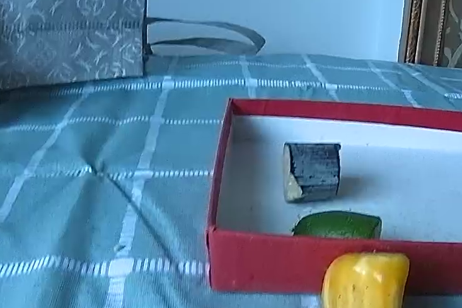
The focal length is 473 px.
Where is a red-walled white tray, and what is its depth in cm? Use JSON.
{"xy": [431, 258], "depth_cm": 20.4}
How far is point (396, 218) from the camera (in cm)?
27.9
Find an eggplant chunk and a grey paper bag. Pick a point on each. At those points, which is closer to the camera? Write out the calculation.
Eggplant chunk: at (312, 172), depth ≈ 26.8 cm
Grey paper bag: at (53, 30), depth ≈ 45.5 cm
Compare the depths: 26.8 < 45.5
Closer: eggplant chunk
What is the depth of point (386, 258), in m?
0.171
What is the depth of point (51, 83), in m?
0.459
